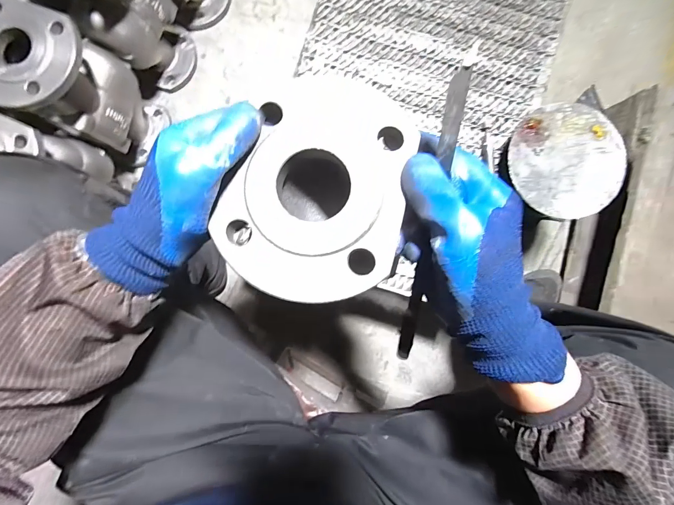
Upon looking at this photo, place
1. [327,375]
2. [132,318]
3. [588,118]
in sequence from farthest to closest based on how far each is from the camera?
[327,375] > [588,118] > [132,318]

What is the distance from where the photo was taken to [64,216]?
256 mm

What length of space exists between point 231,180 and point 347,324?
0.532 m

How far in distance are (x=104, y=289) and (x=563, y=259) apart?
0.808 m

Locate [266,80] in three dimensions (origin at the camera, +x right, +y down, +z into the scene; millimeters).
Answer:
(-154, -379, 727)

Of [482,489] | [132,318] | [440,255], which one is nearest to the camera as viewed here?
[440,255]

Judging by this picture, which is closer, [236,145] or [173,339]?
[236,145]

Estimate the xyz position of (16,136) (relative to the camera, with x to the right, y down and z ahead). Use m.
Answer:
(-0.424, -0.154, 0.437)

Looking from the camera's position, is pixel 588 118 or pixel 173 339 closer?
pixel 173 339

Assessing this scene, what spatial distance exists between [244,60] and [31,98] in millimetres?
415

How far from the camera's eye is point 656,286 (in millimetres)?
567

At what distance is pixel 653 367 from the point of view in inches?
10.27

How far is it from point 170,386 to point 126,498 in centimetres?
9.3

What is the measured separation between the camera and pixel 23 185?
0.800ft

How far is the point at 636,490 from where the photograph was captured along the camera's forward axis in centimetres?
17.3

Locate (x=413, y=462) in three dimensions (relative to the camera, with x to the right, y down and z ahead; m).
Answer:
(0.077, 0.212, 0.333)

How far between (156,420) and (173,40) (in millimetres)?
746

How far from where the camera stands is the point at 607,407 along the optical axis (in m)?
0.201

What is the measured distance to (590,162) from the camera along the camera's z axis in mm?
477

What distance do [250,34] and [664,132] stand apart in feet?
2.666

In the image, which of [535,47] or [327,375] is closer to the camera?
[535,47]

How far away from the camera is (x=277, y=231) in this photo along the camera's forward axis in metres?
0.227

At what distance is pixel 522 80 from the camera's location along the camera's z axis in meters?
0.520
